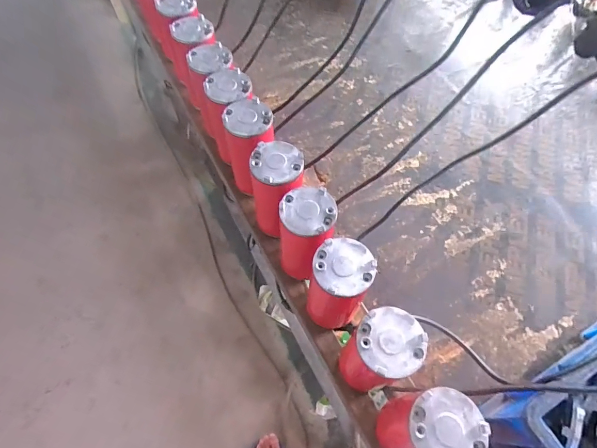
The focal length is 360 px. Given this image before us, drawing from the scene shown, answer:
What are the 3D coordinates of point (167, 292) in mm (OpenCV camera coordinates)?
(-485, 255, 1336)

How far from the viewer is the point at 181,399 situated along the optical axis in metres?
1.25

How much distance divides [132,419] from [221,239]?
72.7 centimetres

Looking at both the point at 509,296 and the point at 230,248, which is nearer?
the point at 509,296

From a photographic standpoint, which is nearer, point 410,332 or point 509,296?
point 410,332

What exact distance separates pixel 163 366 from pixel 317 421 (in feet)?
1.90

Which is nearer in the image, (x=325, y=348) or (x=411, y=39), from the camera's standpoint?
(x=325, y=348)

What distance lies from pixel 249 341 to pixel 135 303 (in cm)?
43.3

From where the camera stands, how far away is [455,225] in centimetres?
66.1

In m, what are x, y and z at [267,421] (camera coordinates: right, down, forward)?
(-0.106, 0.683, 1.244)

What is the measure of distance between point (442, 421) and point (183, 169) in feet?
5.07

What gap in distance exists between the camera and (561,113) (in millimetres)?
797

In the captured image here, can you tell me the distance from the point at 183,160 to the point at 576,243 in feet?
4.98

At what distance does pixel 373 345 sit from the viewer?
15.48 inches

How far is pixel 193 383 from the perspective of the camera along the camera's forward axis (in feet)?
4.18

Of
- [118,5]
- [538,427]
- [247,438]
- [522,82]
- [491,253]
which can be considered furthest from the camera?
[118,5]

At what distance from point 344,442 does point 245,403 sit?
1.183 ft

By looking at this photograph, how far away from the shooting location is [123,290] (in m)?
1.31

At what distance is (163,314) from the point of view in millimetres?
1319

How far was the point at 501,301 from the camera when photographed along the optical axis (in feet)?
1.94

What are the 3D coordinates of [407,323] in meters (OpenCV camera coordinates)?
(0.122, 0.112, 0.404)

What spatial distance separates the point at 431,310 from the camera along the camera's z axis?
1.921 feet

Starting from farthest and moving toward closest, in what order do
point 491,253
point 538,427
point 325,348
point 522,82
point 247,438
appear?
point 247,438
point 522,82
point 491,253
point 325,348
point 538,427
